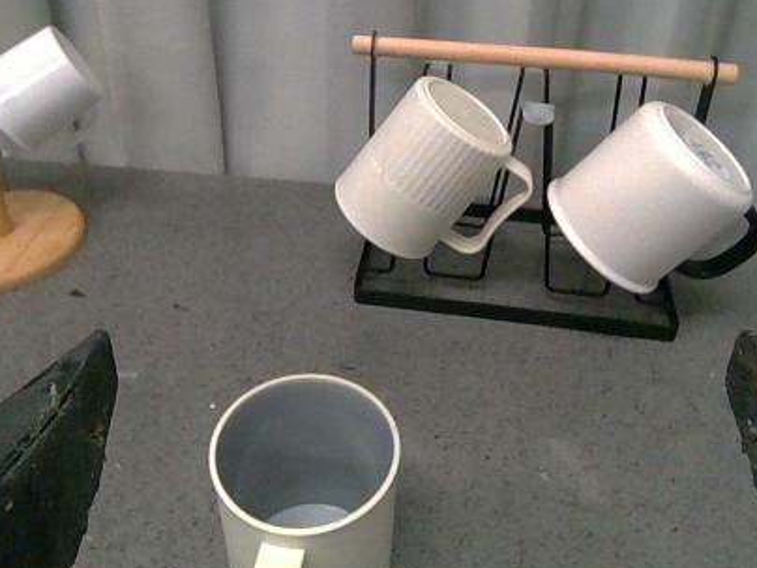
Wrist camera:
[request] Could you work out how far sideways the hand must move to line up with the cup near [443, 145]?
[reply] Around 4.9 cm to the right.
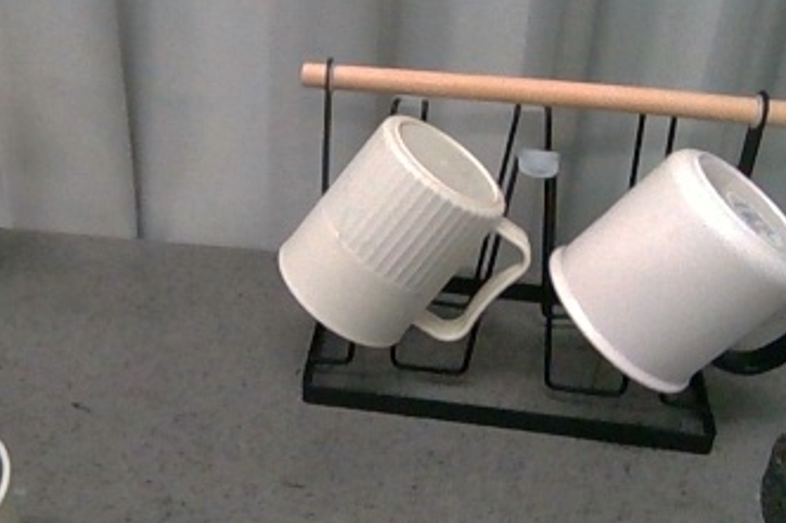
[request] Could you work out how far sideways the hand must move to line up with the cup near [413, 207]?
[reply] Around 5.3 cm to the right.
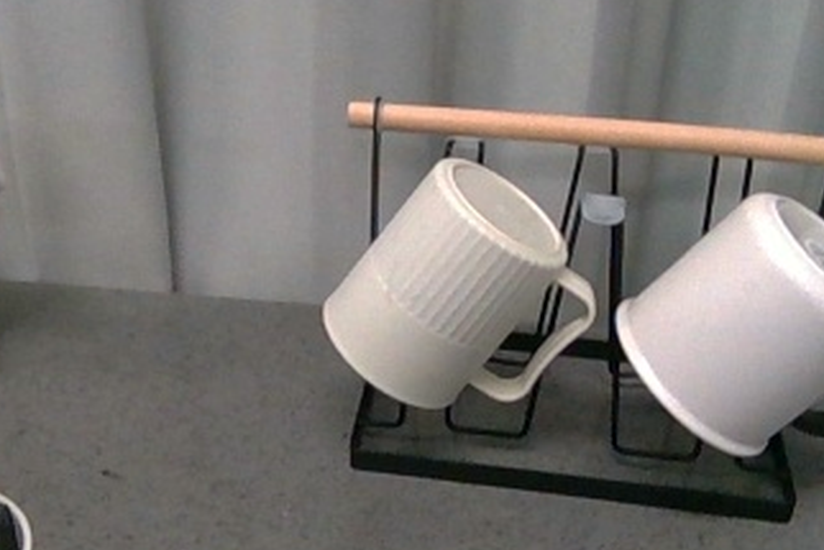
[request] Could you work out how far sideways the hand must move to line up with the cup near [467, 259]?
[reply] Around 4.9 cm to the right.
